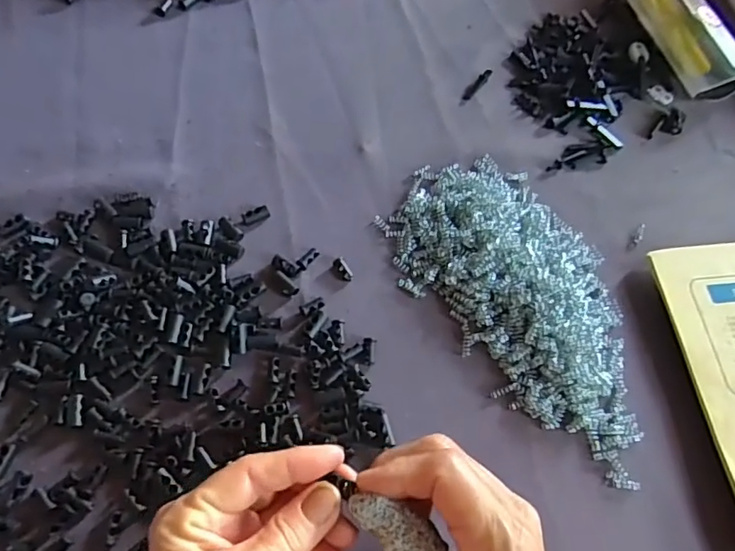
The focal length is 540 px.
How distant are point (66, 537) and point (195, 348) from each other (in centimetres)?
11.4

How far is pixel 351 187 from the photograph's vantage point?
381 millimetres

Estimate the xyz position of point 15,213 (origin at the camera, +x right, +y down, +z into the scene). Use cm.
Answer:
(-22.9, -4.0, 35.1)

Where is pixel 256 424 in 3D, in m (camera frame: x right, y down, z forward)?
(-0.063, 0.084, 0.302)

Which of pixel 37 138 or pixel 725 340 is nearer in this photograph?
pixel 725 340

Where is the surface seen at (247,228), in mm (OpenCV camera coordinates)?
(-80, -31, 359)

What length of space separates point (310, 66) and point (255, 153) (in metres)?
0.10

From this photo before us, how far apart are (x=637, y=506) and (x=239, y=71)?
0.40 m

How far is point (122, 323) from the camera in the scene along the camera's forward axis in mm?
323

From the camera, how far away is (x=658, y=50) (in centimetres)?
45.0

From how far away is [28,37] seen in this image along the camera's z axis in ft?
1.41

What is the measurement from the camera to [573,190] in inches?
15.63

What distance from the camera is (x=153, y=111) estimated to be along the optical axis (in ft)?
1.32

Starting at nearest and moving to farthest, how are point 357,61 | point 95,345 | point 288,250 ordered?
point 95,345 < point 288,250 < point 357,61

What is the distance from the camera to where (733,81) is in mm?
425

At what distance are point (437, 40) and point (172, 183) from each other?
0.25m

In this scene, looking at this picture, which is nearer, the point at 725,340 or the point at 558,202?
the point at 725,340

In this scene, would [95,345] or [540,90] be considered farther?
[540,90]

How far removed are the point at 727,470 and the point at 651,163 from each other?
0.22 metres

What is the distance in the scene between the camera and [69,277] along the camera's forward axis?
1.095 ft

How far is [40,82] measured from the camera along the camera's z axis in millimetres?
408

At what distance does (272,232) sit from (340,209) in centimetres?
4.9

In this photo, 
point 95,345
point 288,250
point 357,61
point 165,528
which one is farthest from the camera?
point 357,61
